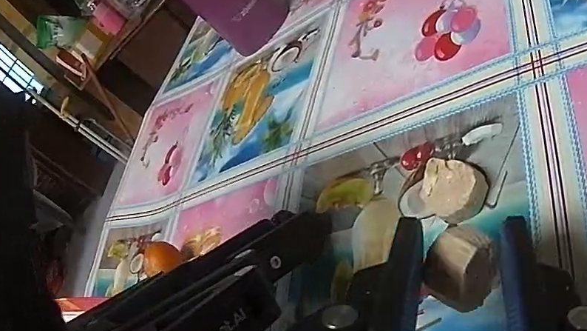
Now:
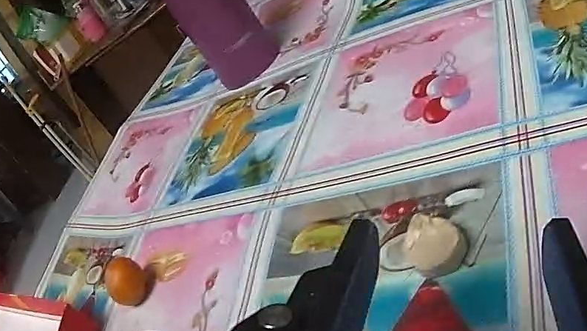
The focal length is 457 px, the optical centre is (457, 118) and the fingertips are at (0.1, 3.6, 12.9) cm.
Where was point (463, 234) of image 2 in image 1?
[482, 174]
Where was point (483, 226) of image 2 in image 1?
[502, 164]
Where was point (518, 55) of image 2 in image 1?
out of view
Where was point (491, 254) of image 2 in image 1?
[512, 192]
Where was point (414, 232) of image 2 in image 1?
[431, 178]
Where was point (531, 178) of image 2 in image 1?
[549, 108]
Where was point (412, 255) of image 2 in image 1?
[431, 202]
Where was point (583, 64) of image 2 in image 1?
out of view
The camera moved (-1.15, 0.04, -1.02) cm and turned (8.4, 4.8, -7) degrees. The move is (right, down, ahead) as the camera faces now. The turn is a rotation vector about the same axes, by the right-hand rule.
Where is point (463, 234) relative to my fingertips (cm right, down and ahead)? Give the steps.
In image 1: (482, 174)
Lens distortion: small
With the camera's turn undone = (482, 174) rotated by (-8.4, -4.8, 7) degrees = (432, 244)
Parallax in x = 432 - 463 = -31 px
Pixels from centre = 432 - 457 = -25 px
Depth = (focal length · move right - pixels from centre · move ahead) / parallax = (457 · (-1.15) - (-25) · (-1.02)) / (-31) = (-525.55 - 25.5) / (-31) = -551.05 / (-31) = 17.8 cm
Right of the camera = (x - centre x) · depth / focal length = (463 - 457) · 17.8 / 457 = 0.2 cm
Down from the camera = (y - centre y) · depth / focal length = (234 - 118) · 17.8 / 457 = 4.5 cm
Offset = (right, down, depth) - fingertips = (0.2, 4.5, 17.8) - (0.1, 3.6, 12.9) = (0.1, 0.9, 4.9) cm
Is that point where the fingertips would close? no
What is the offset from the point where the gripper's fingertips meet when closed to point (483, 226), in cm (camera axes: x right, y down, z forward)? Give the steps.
In image 1: (502, 164)
Lens distortion: small
With the camera's turn undone = (502, 164) rotated by (-8.4, -4.8, 7) degrees = (454, 236)
Parallax in x = 454 - 483 = -29 px
Pixels from centre = 454 - 457 = -3 px
Depth = (focal length · move right - pixels from centre · move ahead) / parallax = (457 · (-1.15) - (-3) · (-1.02)) / (-29) = (-525.55 - 3.06) / (-29) = -528.61 / (-29) = 18.2 cm
Right of the camera = (x - centre x) · depth / focal length = (483 - 457) · 18.2 / 457 = 1.0 cm
Down from the camera = (y - centre y) · depth / focal length = (226 - 118) · 18.2 / 457 = 4.3 cm
Offset = (right, down, depth) - fingertips = (1.0, 4.3, 18.2) - (0.1, 3.6, 12.9) = (0.9, 0.7, 5.3) cm
Is that point where the fingertips would close? no
